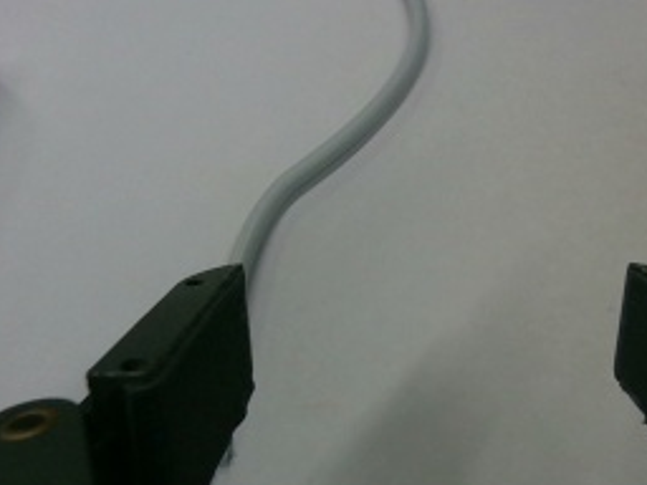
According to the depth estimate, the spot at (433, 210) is 17.6 cm from the camera.
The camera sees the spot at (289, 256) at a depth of 17.5 cm.
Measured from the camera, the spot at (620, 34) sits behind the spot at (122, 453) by 13.8 cm.
